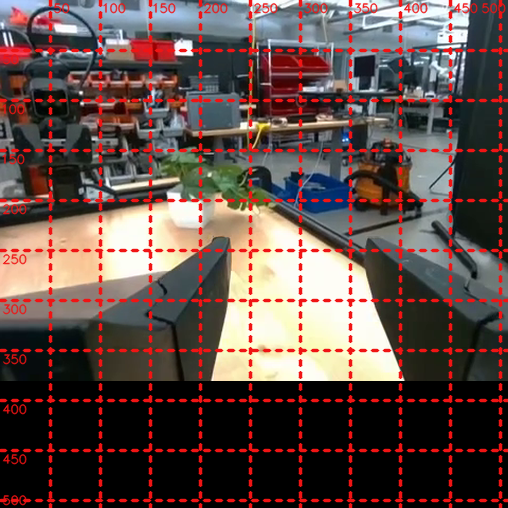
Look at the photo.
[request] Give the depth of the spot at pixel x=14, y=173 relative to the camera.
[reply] 7.8 ft.
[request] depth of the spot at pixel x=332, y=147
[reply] 10.4 ft.
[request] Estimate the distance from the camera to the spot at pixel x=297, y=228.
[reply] 1.9 ft.
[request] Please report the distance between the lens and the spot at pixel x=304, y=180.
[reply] 10.0 ft.
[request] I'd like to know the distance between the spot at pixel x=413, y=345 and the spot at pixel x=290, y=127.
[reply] 8.4 ft.
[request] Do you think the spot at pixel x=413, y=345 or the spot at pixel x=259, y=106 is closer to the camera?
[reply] The spot at pixel x=413, y=345.
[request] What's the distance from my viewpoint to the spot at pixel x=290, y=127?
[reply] 8.5 ft.
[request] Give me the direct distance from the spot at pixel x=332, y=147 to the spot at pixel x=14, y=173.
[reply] 8.3 ft.
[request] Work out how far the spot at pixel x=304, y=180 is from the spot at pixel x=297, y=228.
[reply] 8.2 ft.
